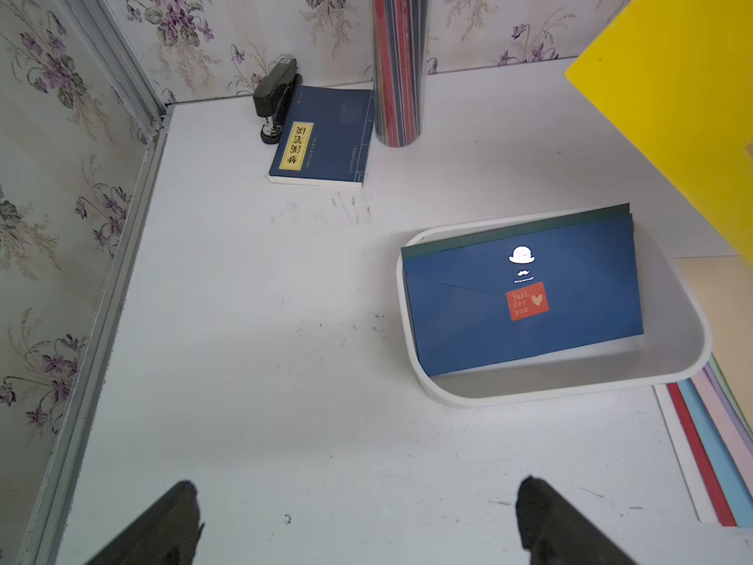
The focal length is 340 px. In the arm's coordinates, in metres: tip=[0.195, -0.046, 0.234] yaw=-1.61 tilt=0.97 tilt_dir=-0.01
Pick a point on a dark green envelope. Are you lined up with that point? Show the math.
Dark green envelope: at (520, 228)
Where the gripper would land if lowered vertically: (380, 501)
Offset right in the image ≈ 0.130 m
Offset up in the image ≈ 0.197 m
Image right, in the arm's axes = (cos(yaw), sin(yaw)) = (cos(-1.61), sin(-1.61)) = (-0.039, -0.999)
Image up, in the arm's axes = (-sin(yaw), cos(yaw)) = (0.999, -0.039)
Move = offset right · image right + offset up · image up = 0.130 · (-0.039, -0.999) + 0.197 · (0.999, -0.039) = (0.192, -0.138) m
Goal = tip + move = (0.195, -0.046) + (0.192, -0.138) = (0.387, -0.184) m
Length of the move = √(0.192² + (-0.138)²) = 0.236 m
Lined up (within 0.02 m)? 0.236 ≥ 0.02, so no
